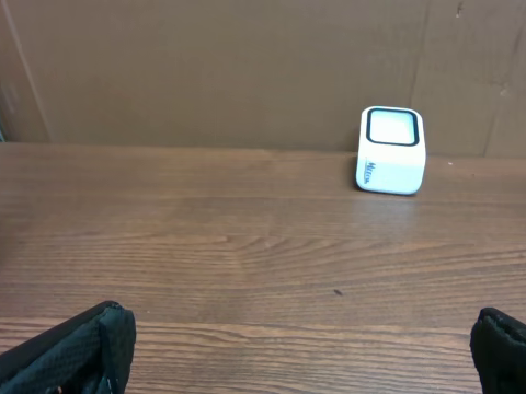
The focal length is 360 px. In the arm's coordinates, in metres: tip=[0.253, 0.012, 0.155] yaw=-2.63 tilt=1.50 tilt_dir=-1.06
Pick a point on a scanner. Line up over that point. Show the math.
Scanner: at (392, 150)
Going straight down, the gripper lands: below the picture
Gap right in the picture ~ 0.129 m
Gap up in the picture ~ 0.383 m
Picture right, in the arm's axes = (cos(yaw), sin(yaw)) = (cos(-2.63), sin(-2.63)) = (-0.872, -0.490)
Picture up, in the arm's axes = (-sin(yaw), cos(yaw)) = (0.490, -0.872)
Move = gap right * picture right + gap up * picture up = 0.129 * (-0.872, -0.490) + 0.383 * (0.490, -0.872) = (0.075, -0.397) m
Target = tip + move = (0.253, 0.012) + (0.075, -0.397) = (0.328, -0.385) m
Length of the move = sqrt(0.075**2 + (-0.397)**2) = 0.404 m
Lined up before the move (within 0.02 m)? 0.404 >= 0.02, so no
